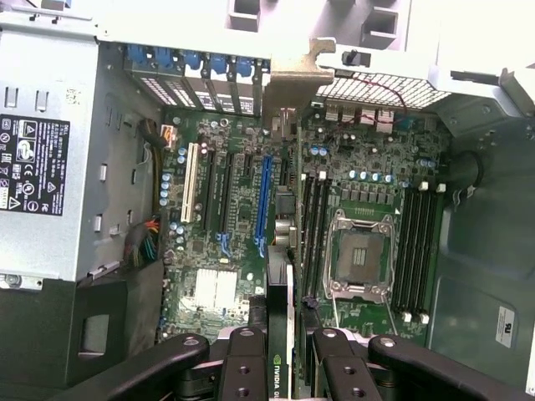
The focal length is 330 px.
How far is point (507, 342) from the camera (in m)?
0.263
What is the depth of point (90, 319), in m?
0.238
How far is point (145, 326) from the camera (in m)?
0.305
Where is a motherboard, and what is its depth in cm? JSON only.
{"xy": [369, 177], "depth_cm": 37.2}
